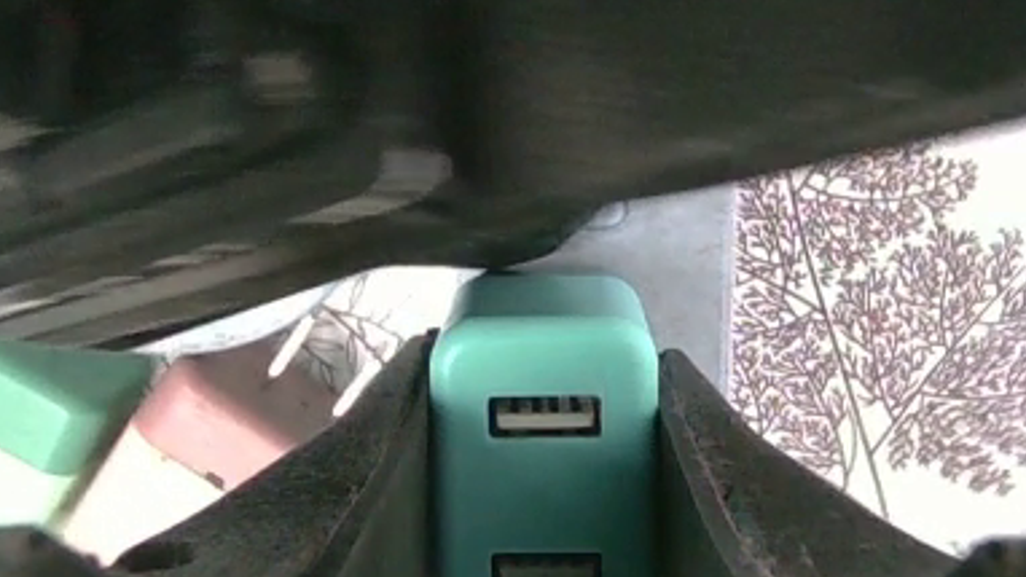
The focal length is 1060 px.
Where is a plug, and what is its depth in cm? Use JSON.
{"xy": [541, 503], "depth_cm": 11.7}
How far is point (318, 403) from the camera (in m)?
0.188
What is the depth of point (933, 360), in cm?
19.6
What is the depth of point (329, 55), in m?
0.069
